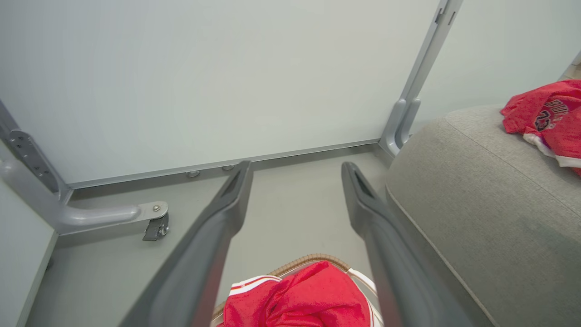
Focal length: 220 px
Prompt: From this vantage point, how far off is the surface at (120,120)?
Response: 18 in

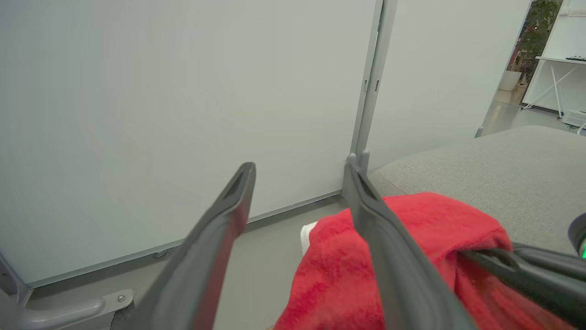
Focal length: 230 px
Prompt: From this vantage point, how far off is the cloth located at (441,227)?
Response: 5 in

